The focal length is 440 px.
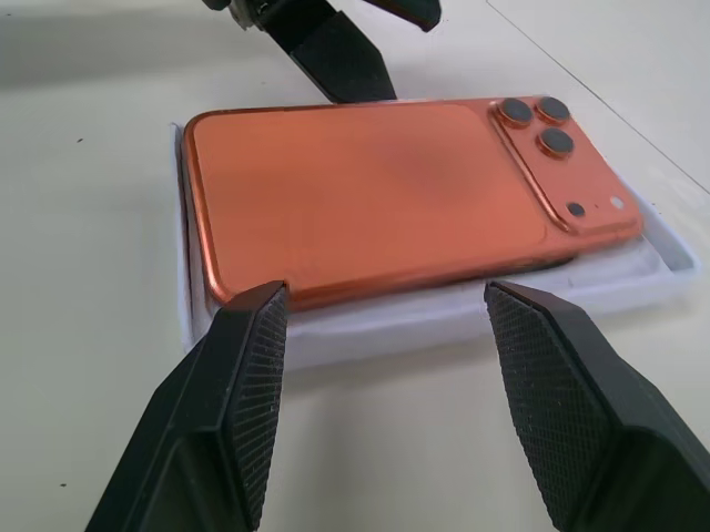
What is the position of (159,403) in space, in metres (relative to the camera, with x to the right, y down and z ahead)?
(-0.027, 0.020, 0.062)

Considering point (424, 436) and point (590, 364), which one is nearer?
point (590, 364)

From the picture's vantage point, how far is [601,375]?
6.2cm

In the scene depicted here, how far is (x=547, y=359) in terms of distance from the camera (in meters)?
0.07

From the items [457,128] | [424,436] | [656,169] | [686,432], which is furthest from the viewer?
[656,169]

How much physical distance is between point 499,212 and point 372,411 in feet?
0.26

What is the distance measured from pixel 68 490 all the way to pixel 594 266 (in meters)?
0.18

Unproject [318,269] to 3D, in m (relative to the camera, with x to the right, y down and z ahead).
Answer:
(-0.009, 0.001, 0.122)

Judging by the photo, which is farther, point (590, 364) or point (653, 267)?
point (653, 267)

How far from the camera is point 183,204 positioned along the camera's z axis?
0.15 meters

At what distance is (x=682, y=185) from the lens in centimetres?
22.5

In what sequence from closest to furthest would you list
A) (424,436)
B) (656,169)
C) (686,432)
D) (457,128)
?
(686,432)
(424,436)
(457,128)
(656,169)

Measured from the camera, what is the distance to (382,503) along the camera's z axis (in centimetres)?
10.9

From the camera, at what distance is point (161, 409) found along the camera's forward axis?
2.40 inches

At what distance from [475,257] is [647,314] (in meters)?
0.08

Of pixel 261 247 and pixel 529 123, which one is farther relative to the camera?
pixel 529 123

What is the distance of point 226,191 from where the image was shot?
5.17 inches

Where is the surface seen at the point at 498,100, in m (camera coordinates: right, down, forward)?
(0.062, -0.069, 0.183)

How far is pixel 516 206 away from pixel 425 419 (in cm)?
8.0

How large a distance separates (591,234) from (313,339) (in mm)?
105

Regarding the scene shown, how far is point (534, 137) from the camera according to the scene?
17.5cm

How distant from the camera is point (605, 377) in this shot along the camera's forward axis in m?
0.06

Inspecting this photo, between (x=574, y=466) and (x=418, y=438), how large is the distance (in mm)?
61
